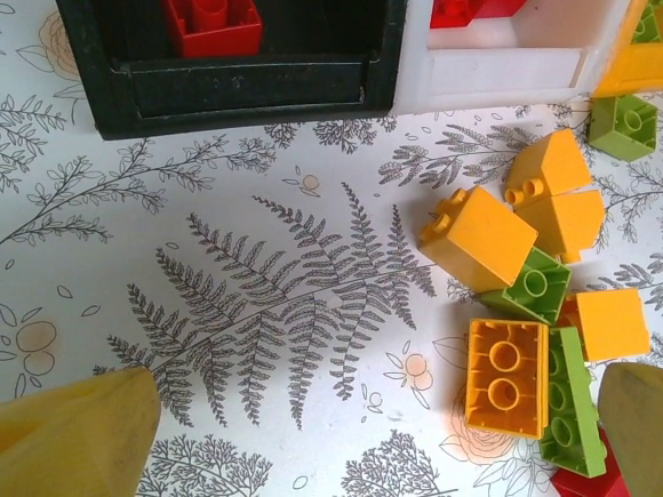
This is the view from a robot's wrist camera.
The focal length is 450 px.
[INFO] the white container at [544, 54] separation from fingertips: 19 cm
[INFO] sideways and up-down end effector shift to the red lego at [212, 16]: 6 cm to the left, then 7 cm up
[INFO] the red lego at [212, 16] depth estimate: 17 cm
